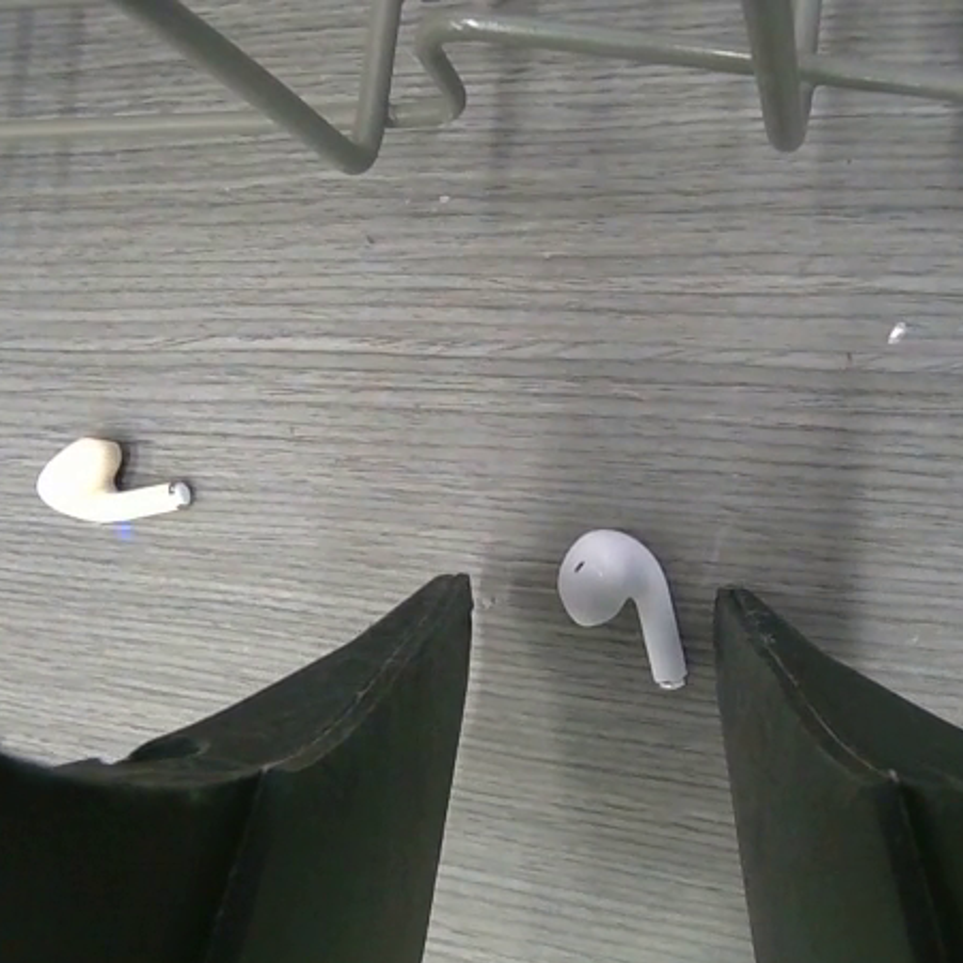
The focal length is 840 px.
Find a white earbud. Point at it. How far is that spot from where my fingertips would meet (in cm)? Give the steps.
Where the fingertips would meet: pixel (587, 612), depth: about 14.9 cm
White earbud: pixel (607, 571), depth: about 15.7 cm
Forward = object depth - fingertip depth = 15.7 - 14.9 = 0.8 cm
Right of the fingertips: about 0.4 cm
Down from the fingertips: about -0.7 cm
Total distance = sqrt(forward^2 + right^2 + down^2) = sqrt(0.8^2 + 0.4^2 + (-0.7)^2) = 1.1 cm
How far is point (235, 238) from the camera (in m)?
0.181
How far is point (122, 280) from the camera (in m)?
0.188
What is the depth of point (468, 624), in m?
0.149
